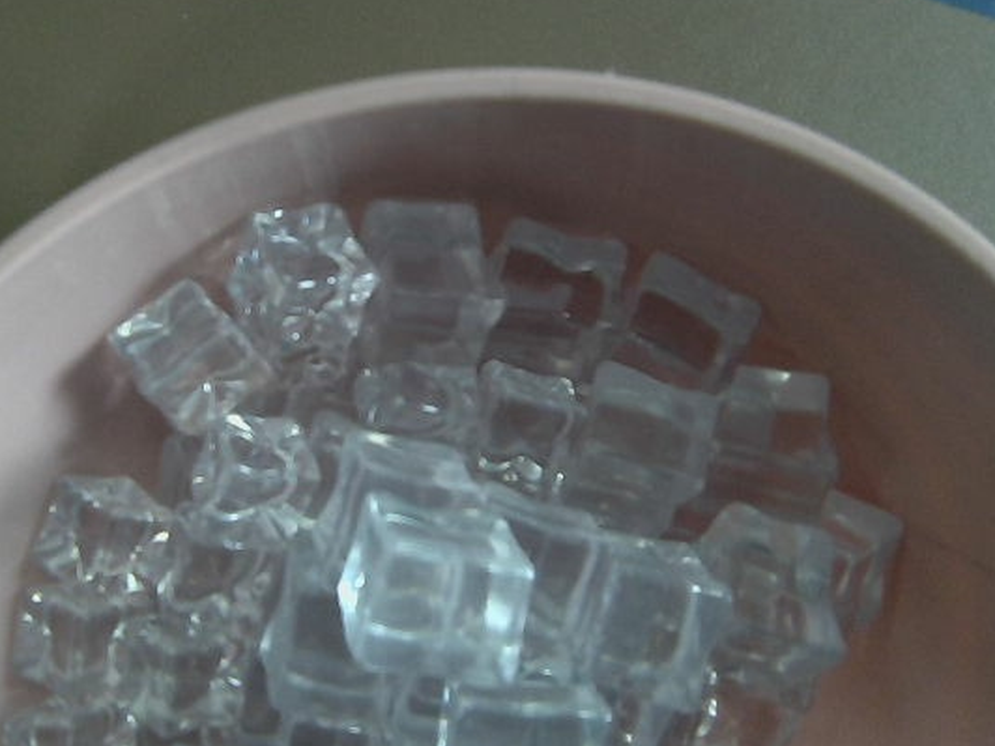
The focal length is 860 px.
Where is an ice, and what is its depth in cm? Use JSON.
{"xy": [197, 365], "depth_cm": 15.2}
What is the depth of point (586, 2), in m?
0.20
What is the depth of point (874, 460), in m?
0.16
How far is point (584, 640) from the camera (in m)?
0.16
